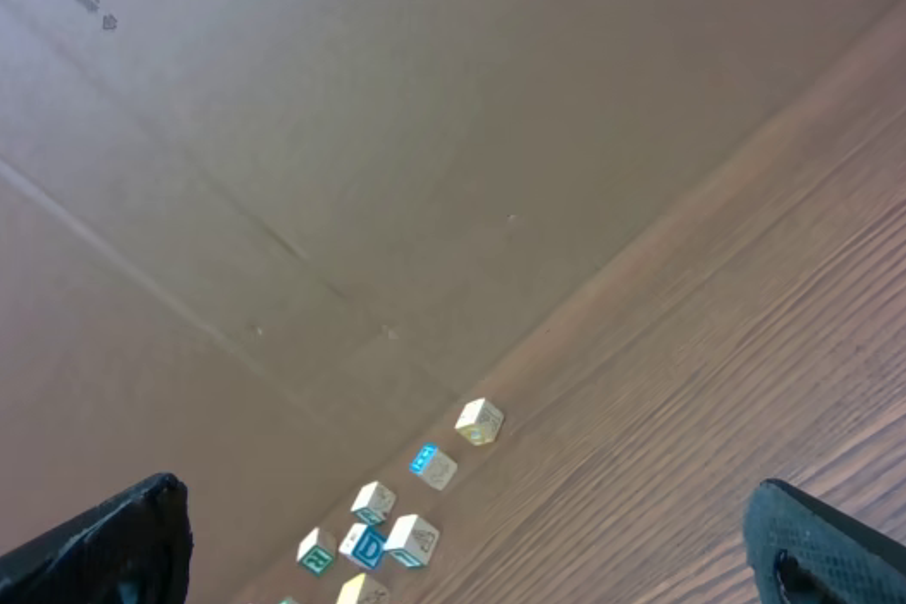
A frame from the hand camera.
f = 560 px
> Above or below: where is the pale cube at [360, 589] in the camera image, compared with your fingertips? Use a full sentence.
The pale cube at [360, 589] appears below the fingertips in the camera image.
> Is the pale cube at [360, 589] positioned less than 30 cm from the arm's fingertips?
no
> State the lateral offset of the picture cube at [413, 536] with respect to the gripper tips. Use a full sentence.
The side offset from the fingertips to the picture cube at [413, 536] works out to 5.8 cm left.
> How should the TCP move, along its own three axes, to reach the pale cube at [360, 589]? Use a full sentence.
The hand-frame displacement from the fingertips to the pale cube at [360, 589] is 9.9 cm left, 32.8 cm down and 24.1 cm forward.
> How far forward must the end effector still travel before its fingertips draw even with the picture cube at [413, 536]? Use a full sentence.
For the fingertips to be even with the picture cube at [413, 536], the arm must advance 27.3 cm.
